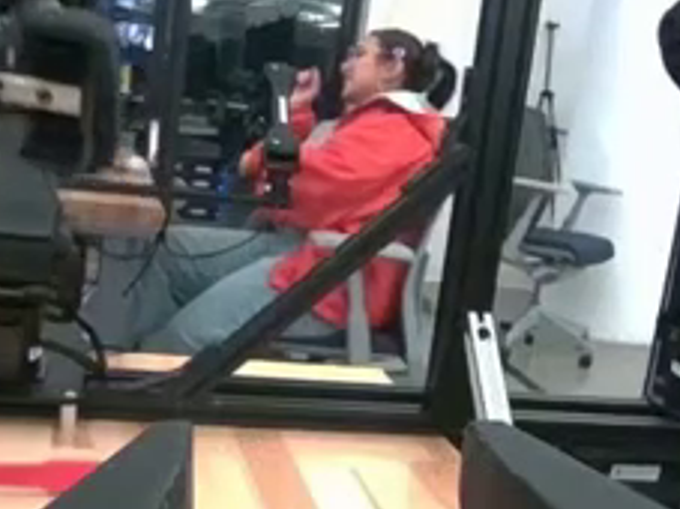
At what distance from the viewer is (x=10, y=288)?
0.71 meters

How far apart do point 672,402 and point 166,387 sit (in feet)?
1.48

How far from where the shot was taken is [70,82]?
421 mm

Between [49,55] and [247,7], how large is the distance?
13.816 feet

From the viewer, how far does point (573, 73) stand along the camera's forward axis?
4.59 metres

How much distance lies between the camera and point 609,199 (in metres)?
4.39

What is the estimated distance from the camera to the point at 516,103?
758 millimetres

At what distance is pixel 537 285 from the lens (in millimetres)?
4244

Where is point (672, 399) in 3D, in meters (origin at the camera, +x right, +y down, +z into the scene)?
(0.291, 0.130, 0.883)

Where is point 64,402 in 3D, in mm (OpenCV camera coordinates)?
(-207, 111, 705)

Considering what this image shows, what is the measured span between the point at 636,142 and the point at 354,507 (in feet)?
12.83

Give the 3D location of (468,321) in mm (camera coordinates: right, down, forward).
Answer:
(99, 54, 775)

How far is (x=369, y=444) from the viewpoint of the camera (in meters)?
0.76

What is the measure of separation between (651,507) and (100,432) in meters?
0.66

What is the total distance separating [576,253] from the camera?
4.22m

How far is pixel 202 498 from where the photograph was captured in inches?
24.33
